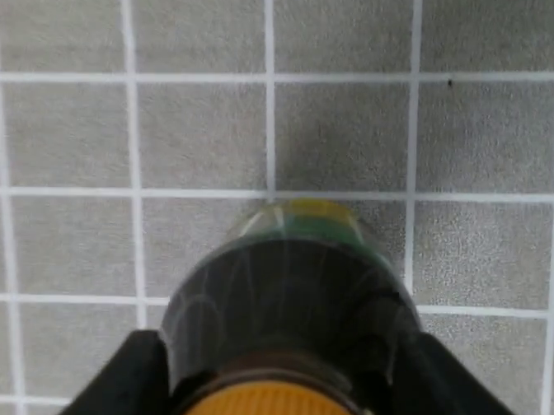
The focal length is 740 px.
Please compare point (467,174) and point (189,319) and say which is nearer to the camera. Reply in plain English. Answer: Of point (467,174) and point (189,319), nearest the camera position is point (189,319).
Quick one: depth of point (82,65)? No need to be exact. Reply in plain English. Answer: The depth at point (82,65) is 10 inches.
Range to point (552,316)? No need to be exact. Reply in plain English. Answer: The distance between the lens and point (552,316) is 10 inches.
